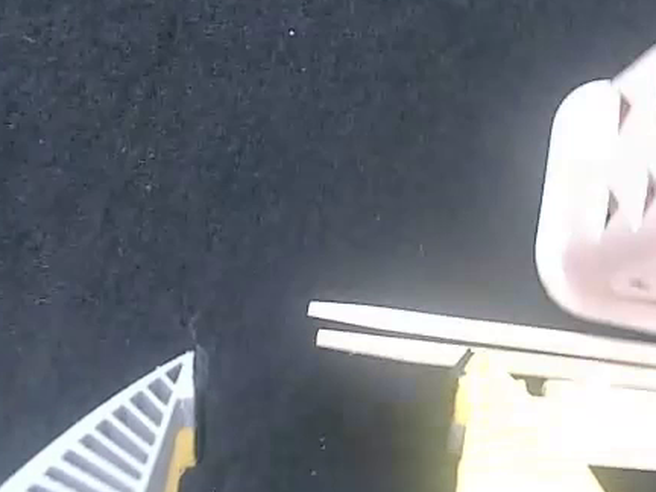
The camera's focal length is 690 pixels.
How far do you reckon the spot at pixel (x=354, y=363) is from the spot at pixel (x=55, y=261)?
[A] 3.3 inches
[B] 1.3 inches
[C] 2.1 inches
[D] 0.9 inches
Answer: A
I want to know how far the spot at pixel (x=75, y=59) is from the camera.
[A] 3.8 inches
[B] 7.4 inches
Answer: B
Could you estimate how far the spot at pixel (x=55, y=261) is from the camera?
[A] 15.1 inches
[B] 6.9 inches
[C] 3.2 inches
[D] 1.4 inches
Answer: B
Distance from camera to the spot at pixel (x=245, y=325): does it exceed 4 inches?
[A] Yes
[B] No
Answer: A
What's the z-distance of the spot at pixel (x=354, y=363) from the camera?
[A] 7.3 inches
[B] 15.4 inches
[C] 1.7 inches
[D] 3.5 inches
Answer: A
